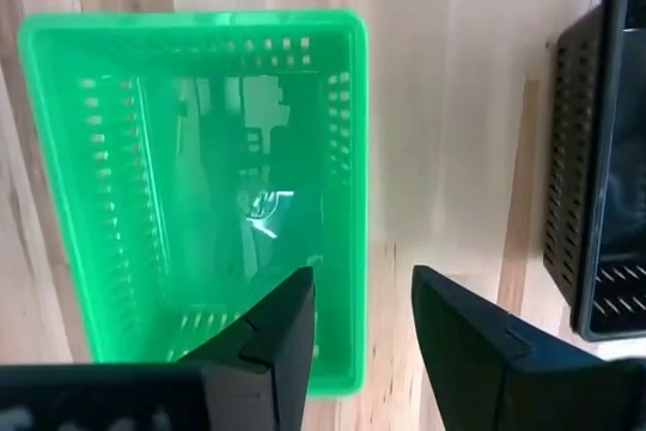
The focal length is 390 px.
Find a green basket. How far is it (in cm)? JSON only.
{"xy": [201, 107], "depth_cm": 19.9}
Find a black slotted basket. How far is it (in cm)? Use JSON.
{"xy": [625, 229], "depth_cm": 22.8}
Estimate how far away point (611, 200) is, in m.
0.224
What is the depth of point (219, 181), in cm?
21.1
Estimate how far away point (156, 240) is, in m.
0.210
